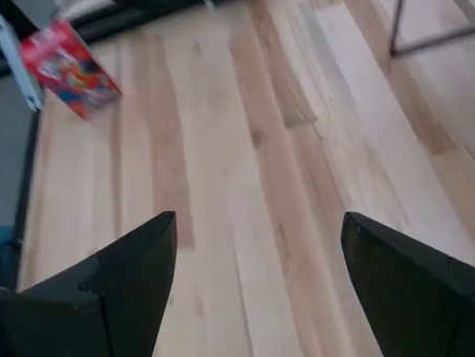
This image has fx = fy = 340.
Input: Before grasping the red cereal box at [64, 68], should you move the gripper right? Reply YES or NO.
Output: NO.
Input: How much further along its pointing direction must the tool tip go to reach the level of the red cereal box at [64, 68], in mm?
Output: 363
